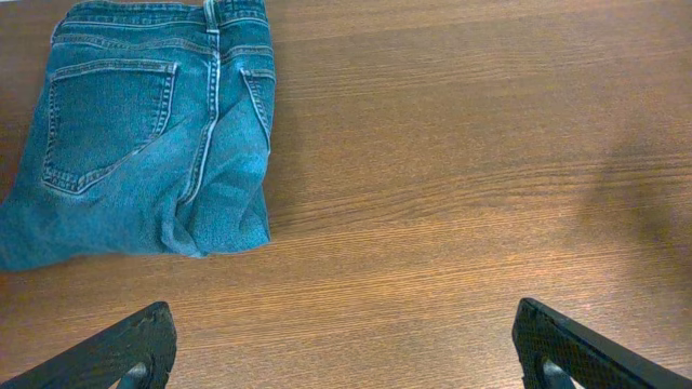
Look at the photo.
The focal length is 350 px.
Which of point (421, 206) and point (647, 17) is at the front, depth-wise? point (421, 206)
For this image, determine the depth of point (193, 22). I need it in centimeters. 41.7
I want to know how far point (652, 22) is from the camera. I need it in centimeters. 48.1
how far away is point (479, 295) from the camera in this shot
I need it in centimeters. 33.5
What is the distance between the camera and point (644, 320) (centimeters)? 32.3
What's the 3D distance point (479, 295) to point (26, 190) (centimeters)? 45.2
